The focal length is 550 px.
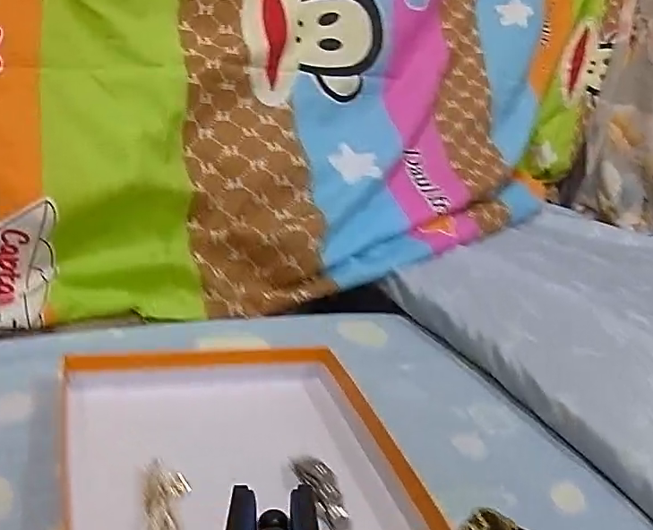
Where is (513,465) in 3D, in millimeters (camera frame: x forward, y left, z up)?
(394, -150, -151)

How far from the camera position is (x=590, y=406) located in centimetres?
44.3

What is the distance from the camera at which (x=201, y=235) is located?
529mm

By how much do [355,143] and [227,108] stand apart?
16.3 cm

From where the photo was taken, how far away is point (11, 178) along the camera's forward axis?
43.0 cm

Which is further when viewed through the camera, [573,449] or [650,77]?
[650,77]

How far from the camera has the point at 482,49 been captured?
0.830 meters

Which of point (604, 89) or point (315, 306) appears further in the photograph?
point (604, 89)

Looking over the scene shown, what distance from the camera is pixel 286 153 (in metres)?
0.605

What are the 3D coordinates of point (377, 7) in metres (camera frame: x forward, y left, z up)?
(0.675, -0.073, 0.343)

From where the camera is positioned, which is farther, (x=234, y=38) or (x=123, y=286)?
(x=234, y=38)

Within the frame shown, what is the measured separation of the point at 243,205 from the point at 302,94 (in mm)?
167

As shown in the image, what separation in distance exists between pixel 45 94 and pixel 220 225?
0.732ft

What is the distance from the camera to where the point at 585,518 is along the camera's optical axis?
0.350m

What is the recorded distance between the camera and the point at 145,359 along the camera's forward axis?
0.389 meters

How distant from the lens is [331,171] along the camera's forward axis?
0.631 meters

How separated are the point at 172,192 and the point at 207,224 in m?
0.051

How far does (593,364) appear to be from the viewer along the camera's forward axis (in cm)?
51.1

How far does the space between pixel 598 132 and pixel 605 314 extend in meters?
0.635

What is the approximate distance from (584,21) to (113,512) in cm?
113.6

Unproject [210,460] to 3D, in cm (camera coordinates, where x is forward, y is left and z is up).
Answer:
(33.8, 7.5, -12.7)

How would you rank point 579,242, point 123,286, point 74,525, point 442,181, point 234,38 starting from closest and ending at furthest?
point 74,525, point 123,286, point 234,38, point 442,181, point 579,242

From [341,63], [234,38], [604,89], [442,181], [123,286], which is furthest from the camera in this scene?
[604,89]
